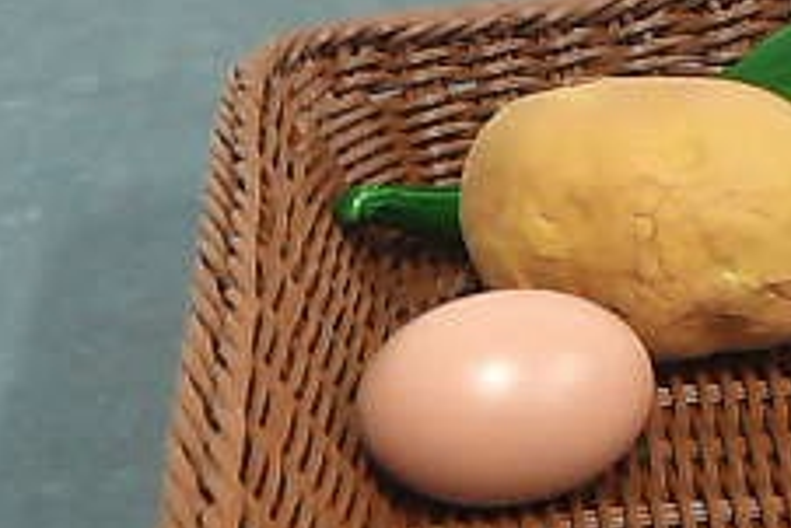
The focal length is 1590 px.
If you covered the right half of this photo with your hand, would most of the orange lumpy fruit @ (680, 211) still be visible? No
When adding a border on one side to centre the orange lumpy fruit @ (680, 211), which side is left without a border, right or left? Left
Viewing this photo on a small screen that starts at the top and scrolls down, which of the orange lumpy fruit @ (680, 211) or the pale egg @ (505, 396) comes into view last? The pale egg
